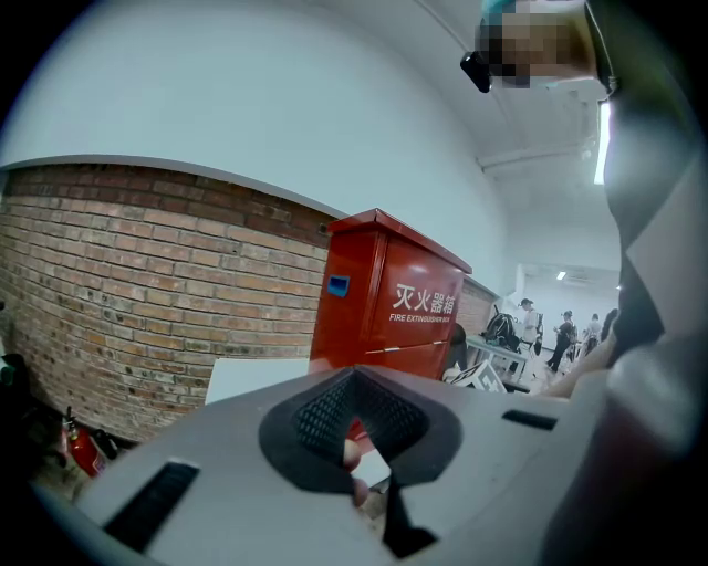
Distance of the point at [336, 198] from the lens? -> roughly 24.7 inches
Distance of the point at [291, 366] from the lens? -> roughly 26.0 inches
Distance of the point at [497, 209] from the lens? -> roughly 75.3 inches
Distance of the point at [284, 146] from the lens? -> roughly 19.1 inches
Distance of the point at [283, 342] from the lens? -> roughly 27.4 inches
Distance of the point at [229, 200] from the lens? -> roughly 20.2 inches
